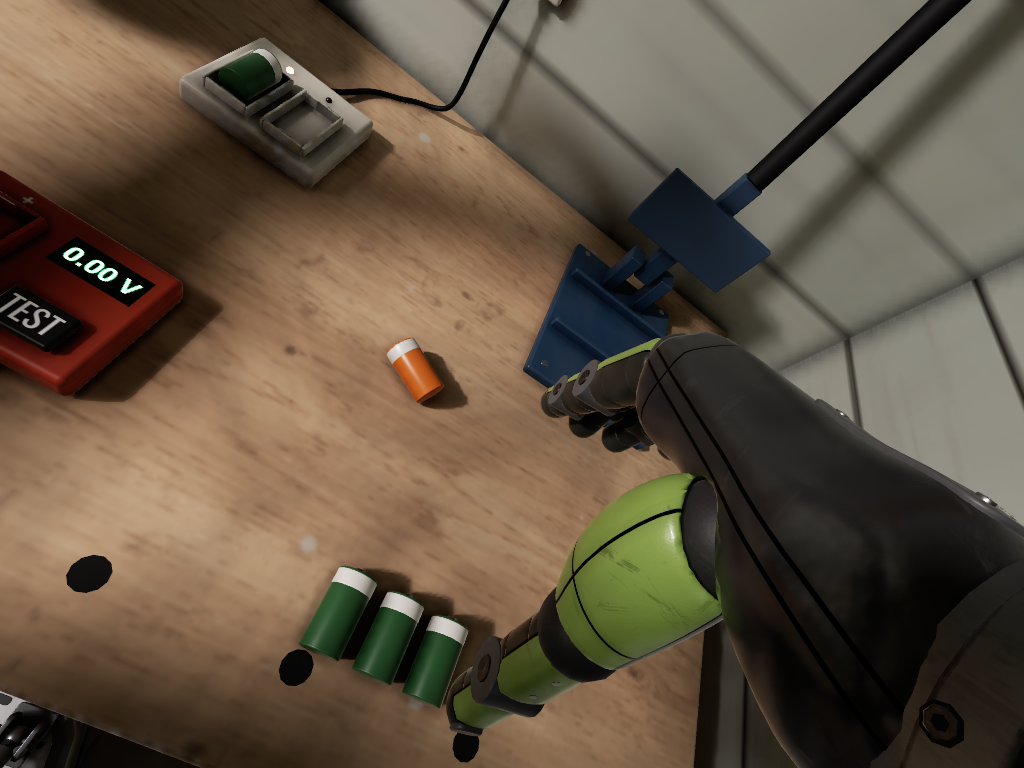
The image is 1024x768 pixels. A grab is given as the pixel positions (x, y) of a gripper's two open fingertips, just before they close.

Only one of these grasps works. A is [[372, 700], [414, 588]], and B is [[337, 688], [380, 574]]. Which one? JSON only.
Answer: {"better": "A", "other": "blocked"}

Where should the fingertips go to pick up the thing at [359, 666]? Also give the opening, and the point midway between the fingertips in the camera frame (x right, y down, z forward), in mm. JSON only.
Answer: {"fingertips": [[361, 716], [405, 567]], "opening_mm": 86, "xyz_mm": [-80, 160, 315]}

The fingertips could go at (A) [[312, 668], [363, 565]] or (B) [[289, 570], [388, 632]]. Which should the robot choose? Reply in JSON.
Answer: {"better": "A", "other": "blocked"}

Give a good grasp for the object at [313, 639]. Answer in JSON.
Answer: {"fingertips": [[307, 675], [361, 558]]}

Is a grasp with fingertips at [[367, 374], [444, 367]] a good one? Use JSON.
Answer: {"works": true}

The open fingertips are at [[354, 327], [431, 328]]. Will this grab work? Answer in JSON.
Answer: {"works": false, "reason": "misses"}

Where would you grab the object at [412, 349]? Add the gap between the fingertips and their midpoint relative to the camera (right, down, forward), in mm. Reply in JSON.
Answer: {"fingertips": [[370, 387], [441, 358]], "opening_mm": 71, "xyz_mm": [-84, -9, 405]}

